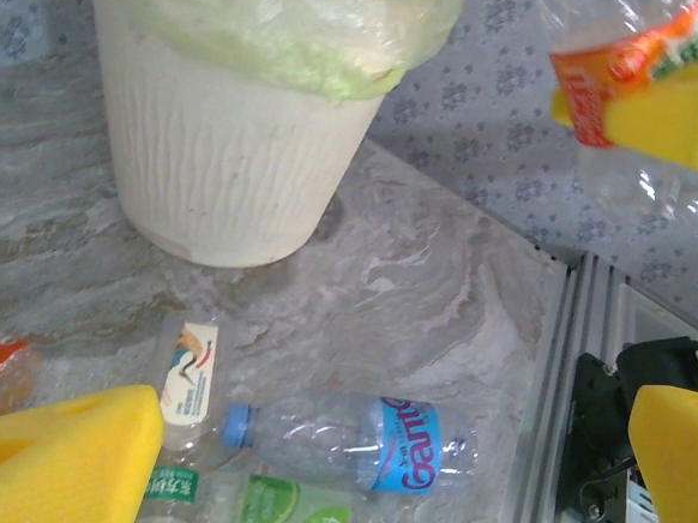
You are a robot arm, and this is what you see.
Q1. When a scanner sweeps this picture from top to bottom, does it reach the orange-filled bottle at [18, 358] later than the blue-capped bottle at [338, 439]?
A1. no

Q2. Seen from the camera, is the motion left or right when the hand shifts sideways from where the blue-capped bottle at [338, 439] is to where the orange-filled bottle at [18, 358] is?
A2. left

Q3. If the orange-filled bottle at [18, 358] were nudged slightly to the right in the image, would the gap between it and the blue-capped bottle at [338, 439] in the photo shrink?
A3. yes

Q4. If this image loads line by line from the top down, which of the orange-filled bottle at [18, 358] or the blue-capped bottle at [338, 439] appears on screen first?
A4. the orange-filled bottle

